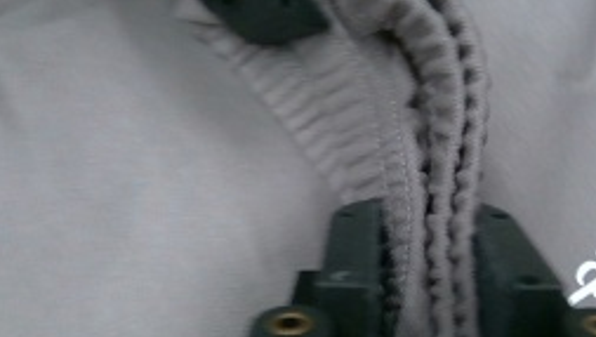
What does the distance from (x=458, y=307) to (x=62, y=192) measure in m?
0.117

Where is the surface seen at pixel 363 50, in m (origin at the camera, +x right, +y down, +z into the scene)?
(0.014, -0.024, 0.108)

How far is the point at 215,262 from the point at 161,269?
14 millimetres

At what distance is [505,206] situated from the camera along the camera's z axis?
0.145 m

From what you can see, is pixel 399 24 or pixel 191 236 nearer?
pixel 399 24

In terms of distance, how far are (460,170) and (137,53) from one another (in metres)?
0.122

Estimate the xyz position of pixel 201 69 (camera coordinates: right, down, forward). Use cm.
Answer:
(-3.0, -3.1, 17.1)

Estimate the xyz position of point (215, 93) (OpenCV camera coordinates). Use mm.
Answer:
(-25, -23, 167)

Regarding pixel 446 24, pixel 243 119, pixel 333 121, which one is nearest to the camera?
pixel 446 24

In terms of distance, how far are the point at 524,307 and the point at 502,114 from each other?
10.6cm

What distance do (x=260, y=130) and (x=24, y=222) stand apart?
69 millimetres

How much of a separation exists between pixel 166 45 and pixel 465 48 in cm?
11.2

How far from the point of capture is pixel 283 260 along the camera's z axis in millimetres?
140

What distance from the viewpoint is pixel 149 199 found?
0.151 m

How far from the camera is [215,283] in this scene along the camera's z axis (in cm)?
13.8

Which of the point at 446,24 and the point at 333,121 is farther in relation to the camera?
the point at 333,121

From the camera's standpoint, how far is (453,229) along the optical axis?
8.8 cm

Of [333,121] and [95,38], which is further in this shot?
[95,38]

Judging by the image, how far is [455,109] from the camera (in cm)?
9.1

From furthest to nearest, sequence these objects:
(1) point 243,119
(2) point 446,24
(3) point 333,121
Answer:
(1) point 243,119
(3) point 333,121
(2) point 446,24

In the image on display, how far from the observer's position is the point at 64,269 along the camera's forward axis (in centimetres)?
14.2

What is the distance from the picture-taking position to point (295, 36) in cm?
12.7

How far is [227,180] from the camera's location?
0.500 ft
